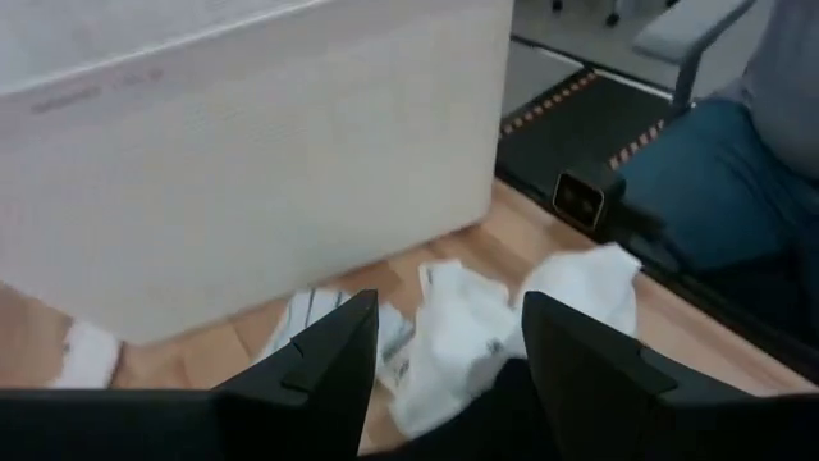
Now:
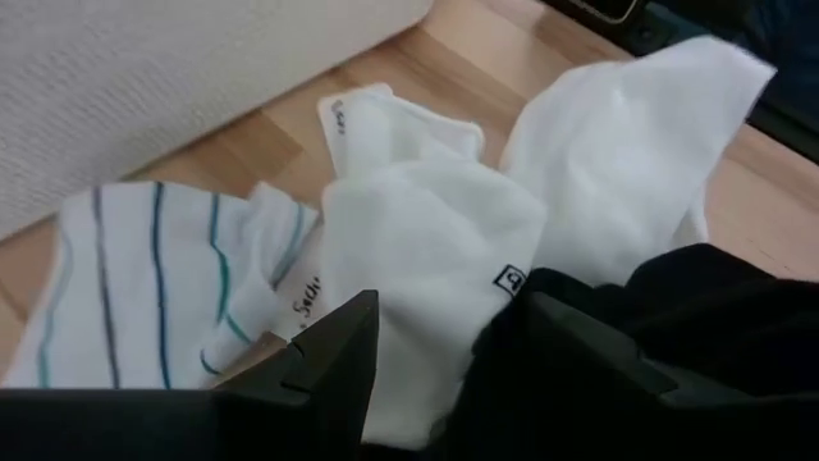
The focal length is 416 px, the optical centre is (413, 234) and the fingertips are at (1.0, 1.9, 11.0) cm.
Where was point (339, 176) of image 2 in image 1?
[426, 305]
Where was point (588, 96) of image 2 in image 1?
[557, 271]
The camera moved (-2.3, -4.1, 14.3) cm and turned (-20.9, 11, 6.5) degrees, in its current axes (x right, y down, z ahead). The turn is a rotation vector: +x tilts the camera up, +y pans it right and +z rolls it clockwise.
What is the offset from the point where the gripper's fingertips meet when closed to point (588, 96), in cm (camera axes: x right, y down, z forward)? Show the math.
In image 1: (557, 271)
Lens distortion: small
With the camera's turn undone = (557, 271) rotated by (20.9, -11, -6.5) degrees = (470, 106)
Disparity in x = 470 - 588 = -118 px
Pixels from centre = 470 - 413 = 57 px
Depth = (focal length * move right - pixels from centre * move ahead) / disparity = (416 * (-2.3) - 57 * 14.3) / (-118) = (-956.8 - 815.1) / (-118) = -1771.9 / (-118) = 15.0 cm
Right of the camera = (x - centre x) * depth / focal length = (588 - 413) * 15.0 / 416 = 6.3 cm
Down from the camera = (y - centre y) * depth / focal length = (96 - 234) * 15.0 / 416 = -5.0 cm
Offset = (right, down, depth) - fingertips = (6.3, -5.0, 15.0) - (1.0, 1.9, 11.0) = (5.3, -6.9, 4.0) cm
Would the fingertips close on that exact spot? no
